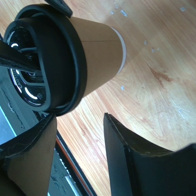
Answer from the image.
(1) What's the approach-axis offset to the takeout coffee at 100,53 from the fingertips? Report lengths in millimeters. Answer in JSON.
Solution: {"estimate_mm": 31}
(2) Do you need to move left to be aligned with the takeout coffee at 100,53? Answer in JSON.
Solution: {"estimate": false}
